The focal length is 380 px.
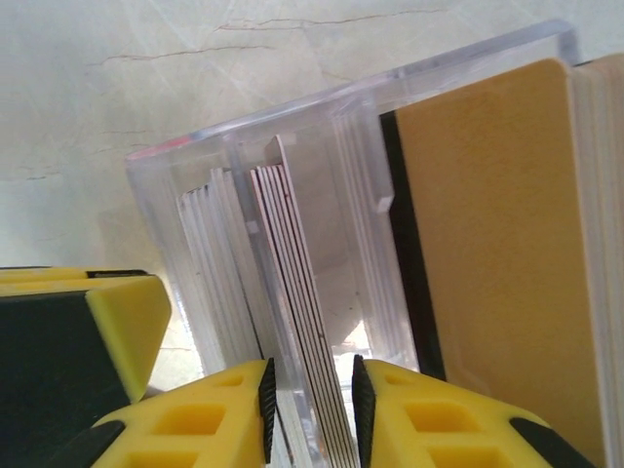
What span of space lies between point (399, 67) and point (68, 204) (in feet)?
0.470

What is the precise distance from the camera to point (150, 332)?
0.389 ft

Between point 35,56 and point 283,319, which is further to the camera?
point 35,56

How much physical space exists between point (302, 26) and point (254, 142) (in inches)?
1.64

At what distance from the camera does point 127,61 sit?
142 mm

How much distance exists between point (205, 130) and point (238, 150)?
1.5cm

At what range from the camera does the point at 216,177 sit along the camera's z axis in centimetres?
10.2

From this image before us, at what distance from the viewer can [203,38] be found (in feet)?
0.439

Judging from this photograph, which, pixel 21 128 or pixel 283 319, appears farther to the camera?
pixel 21 128

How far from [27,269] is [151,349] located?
55 mm

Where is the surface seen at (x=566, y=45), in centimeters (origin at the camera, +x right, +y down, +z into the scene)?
(7.8, -5.7, 11.3)

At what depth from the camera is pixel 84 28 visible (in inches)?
5.58

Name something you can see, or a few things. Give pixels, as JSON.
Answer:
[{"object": "dividers", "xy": [374, 166]}]

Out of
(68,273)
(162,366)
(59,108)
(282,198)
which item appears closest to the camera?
(282,198)

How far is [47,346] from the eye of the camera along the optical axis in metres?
0.091

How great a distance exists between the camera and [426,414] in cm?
7.1

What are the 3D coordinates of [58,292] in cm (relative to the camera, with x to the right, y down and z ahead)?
(-6.2, 1.4, 9.5)

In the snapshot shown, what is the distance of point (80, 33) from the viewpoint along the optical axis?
14.3 centimetres
